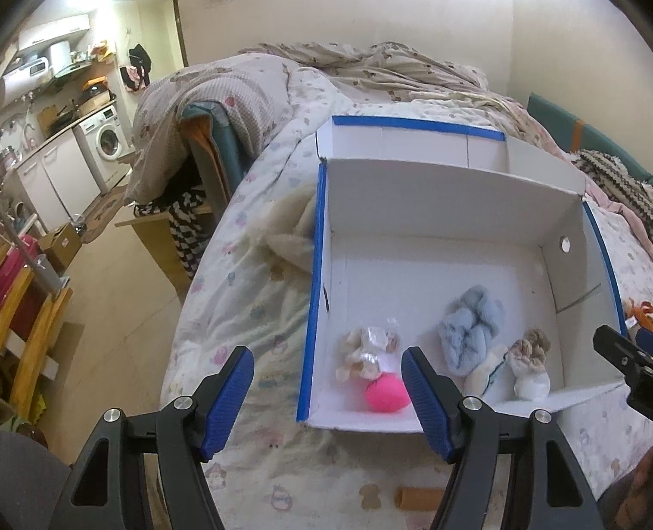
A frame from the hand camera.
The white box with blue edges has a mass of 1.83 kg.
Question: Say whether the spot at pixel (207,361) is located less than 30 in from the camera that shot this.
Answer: Yes

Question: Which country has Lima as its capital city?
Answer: Lima is the capital city of Peru.

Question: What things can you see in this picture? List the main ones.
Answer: There is a bed with patterned bedding, a white box with blue edges, some small soft items in the box, a washing machine, kitchen cabinets, and black gripper jaws with blue pads.

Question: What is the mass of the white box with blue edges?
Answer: The white box with blue edges has a mass of 1.83 kg.

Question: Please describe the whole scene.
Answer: An open white box with blue edges sits on a bed covered in patterned bedding, with a few small soft items and something bright pink inside it. Black gripper jaws with blue pads reach in from the bottom of the view. In the background on the left is a kitchen area with white cabinets and a washing machine.

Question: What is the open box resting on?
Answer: A bed with patterned bedding

